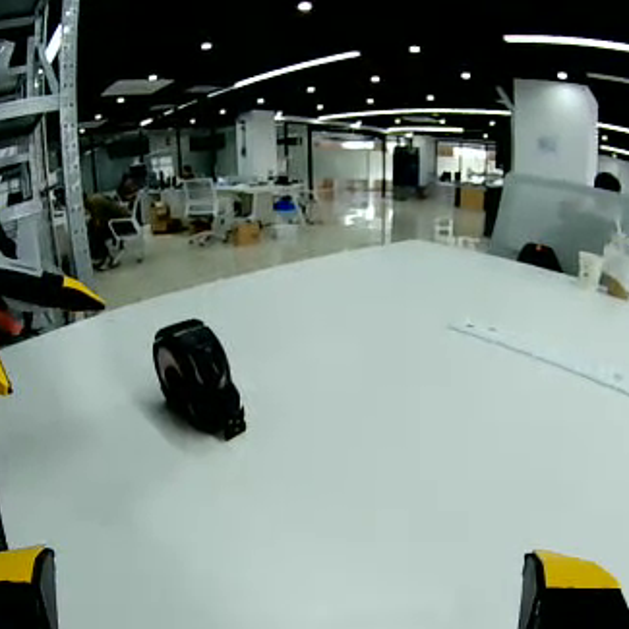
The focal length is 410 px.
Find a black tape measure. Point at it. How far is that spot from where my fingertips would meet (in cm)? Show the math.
Where the fingertips would meet: pixel (302, 541), depth ≈ 12.5 cm
Black tape measure: pixel (192, 362), depth ≈ 33.2 cm
Forward = object depth − fingertip depth = 33.2 − 12.5 = 20.7 cm
Right of the fingertips ≈ -8.5 cm
Down from the fingertips ≈ -5.5 cm
Straight-line distance = √(forward² + right² + down²) = √(20.7² + (-8.5)² + (-5.5)²) = 23.0 cm
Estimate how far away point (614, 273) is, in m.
0.711
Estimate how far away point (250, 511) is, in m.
0.264
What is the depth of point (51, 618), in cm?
7.7
